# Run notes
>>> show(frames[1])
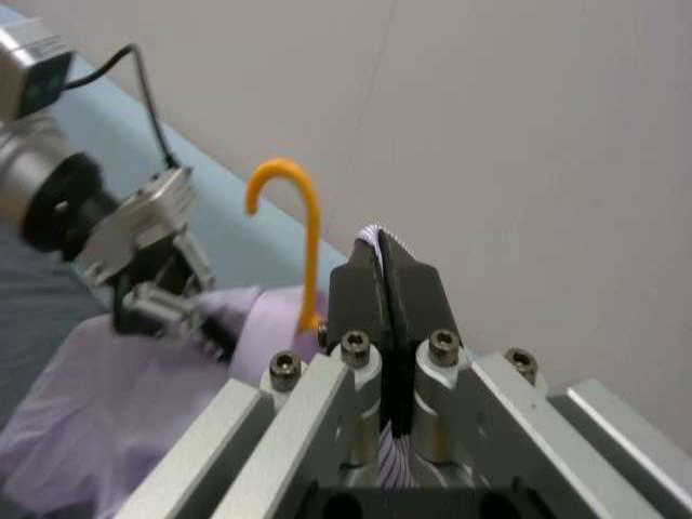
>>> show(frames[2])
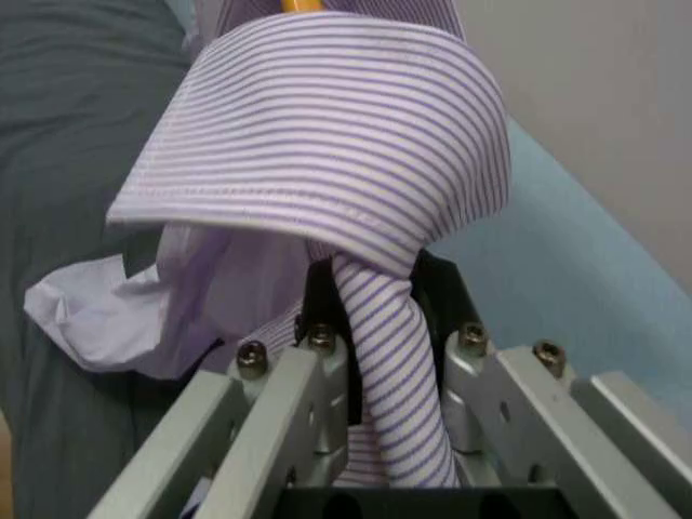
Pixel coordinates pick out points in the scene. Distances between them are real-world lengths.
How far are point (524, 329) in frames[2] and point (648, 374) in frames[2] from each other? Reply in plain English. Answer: Around 14.8 centimeters, point to point.
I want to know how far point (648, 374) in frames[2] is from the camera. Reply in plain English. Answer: The depth is 45.2 centimeters.
